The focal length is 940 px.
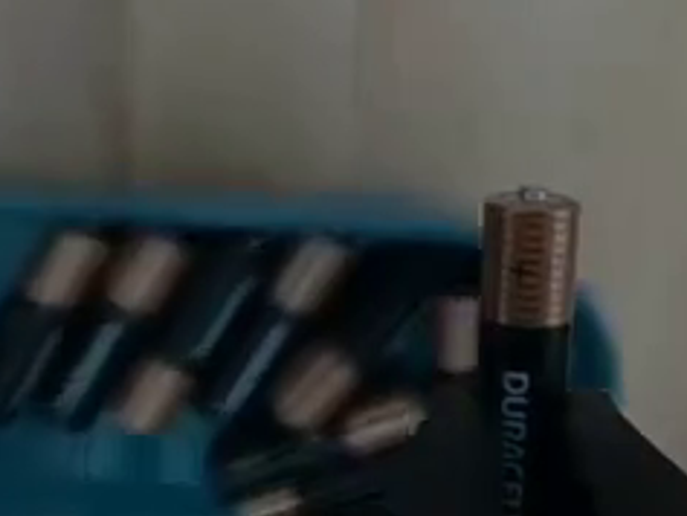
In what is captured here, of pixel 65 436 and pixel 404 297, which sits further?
pixel 65 436

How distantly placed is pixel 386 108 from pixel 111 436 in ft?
0.318

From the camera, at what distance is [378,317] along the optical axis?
193 mm

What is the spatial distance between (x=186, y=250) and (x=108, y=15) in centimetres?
5.0

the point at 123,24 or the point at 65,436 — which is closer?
the point at 123,24

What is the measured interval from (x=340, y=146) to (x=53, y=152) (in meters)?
0.060

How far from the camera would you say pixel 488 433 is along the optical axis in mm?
90

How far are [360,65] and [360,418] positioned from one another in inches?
2.92

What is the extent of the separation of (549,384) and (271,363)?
107 mm

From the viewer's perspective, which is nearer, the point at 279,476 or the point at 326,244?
the point at 326,244

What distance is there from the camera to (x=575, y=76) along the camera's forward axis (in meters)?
0.198

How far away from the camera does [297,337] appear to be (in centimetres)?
19.7

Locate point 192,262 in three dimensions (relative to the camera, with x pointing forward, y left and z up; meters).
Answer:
(0.193, 0.030, -0.001)

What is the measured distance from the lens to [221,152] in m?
0.203

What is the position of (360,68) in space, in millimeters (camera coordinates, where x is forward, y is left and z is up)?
(198, -4, 39)

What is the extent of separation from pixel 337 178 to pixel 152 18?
1.96 inches

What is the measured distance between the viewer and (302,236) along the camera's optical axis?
188 millimetres

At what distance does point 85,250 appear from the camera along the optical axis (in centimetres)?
19.1

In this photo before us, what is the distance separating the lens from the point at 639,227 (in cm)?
20.7

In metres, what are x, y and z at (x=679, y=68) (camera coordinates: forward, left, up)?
(0.197, -0.072, 0.040)

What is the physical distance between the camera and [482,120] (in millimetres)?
201
